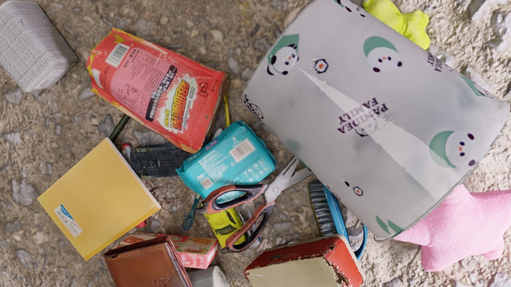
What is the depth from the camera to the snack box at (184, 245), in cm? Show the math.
Edges: (117, 245), (215, 254)
Real size across the line of sight ~ 16.2 cm
Size in pixels = sqrt((215 - 117)**2 + (254 - 245)**2) = 98 px
Focal length ~ 490 px
Distance from the camera = focal length * real size / size in pixels = 490 * 16.2 / 98 = 81.0 cm
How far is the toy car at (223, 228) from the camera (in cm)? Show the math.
Edges: (227, 209), (237, 244)
Real size across the line of sight ~ 6.0 cm
Size in pixels = sqrt((237 - 227)**2 + (244 - 209)**2) = 36 px
Distance from the camera = focal length * real size / size in pixels = 490 * 6.0 / 36 = 81.7 cm
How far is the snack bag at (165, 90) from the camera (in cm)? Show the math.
Edges: (86, 63), (215, 115)
Real size across the line of sight ~ 20.8 cm
Size in pixels = sqrt((215 - 86)**2 + (115 - 63)**2) = 139 px
Distance from the camera = focal length * real size / size in pixels = 490 * 20.8 / 139 = 73.3 cm
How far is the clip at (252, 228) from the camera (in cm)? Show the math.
Edges: (241, 211), (255, 247)
Real size across the line of sight ~ 6.2 cm
Size in pixels = sqrt((255 - 241)**2 + (247 - 211)**2) = 39 px
Distance from the camera = focal length * real size / size in pixels = 490 * 6.2 / 39 = 77.9 cm
